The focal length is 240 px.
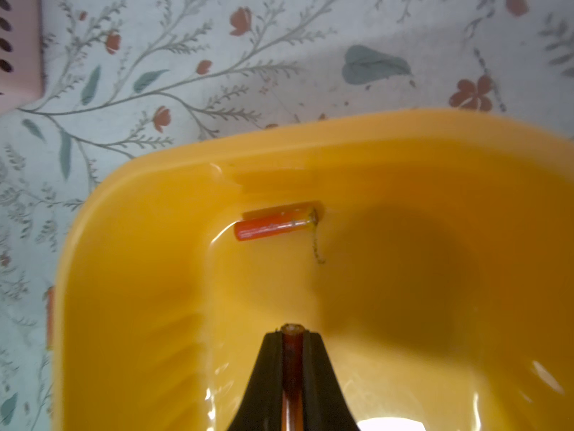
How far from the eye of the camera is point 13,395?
0.706 feet

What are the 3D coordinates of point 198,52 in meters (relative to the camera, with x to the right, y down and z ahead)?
(-0.056, -0.096, 0.151)

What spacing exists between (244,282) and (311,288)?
0.124 feet

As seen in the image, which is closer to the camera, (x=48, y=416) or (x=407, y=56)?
(x=407, y=56)

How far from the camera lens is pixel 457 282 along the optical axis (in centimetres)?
10.1

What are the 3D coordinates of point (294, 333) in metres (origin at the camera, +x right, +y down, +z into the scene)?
(0.003, 0.039, 0.085)

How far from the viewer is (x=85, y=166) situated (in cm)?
18.7

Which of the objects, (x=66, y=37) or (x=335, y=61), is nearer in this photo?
(x=335, y=61)

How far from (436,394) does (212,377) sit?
11.0cm

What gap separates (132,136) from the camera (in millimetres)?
170

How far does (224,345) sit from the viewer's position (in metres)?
0.14

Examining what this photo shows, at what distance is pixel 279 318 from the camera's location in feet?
0.42

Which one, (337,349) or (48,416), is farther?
(48,416)

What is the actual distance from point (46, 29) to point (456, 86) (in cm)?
30.8

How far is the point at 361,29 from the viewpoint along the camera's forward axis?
11.8cm

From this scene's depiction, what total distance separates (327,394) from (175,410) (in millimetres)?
93

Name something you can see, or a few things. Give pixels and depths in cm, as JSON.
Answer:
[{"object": "orange battery", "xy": [291, 351], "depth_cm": 8.3}]

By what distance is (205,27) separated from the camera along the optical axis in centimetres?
15.0
